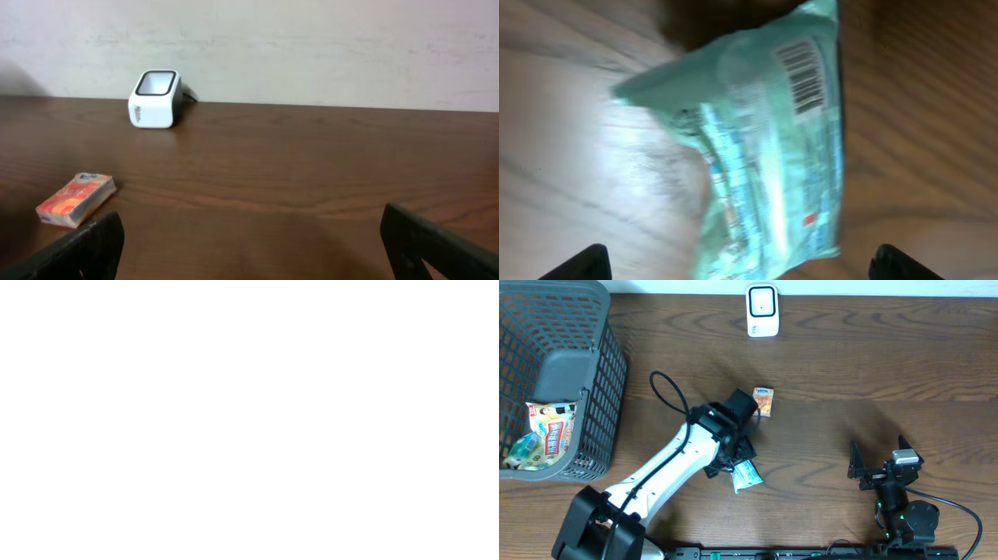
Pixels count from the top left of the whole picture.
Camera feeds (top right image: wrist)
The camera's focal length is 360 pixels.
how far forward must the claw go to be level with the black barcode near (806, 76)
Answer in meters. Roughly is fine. Approximately 0.04 meters
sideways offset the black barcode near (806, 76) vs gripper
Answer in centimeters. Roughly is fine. Right by 2 centimeters
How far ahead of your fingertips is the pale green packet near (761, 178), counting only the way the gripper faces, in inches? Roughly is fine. Approximately 1 inch
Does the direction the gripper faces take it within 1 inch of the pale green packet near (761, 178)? Yes
